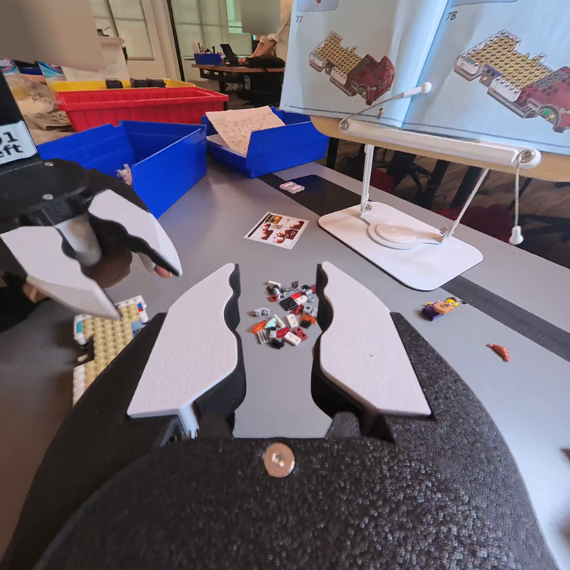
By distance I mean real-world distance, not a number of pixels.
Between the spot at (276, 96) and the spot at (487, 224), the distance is 2.931 m.
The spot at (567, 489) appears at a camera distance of 0.188 m.
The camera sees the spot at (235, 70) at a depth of 2.742 m.
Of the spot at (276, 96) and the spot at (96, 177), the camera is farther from the spot at (276, 96).
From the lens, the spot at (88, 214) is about 0.195 m away.
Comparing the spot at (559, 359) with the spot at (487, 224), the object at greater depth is the spot at (487, 224).
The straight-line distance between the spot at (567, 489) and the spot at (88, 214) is 0.408 m.
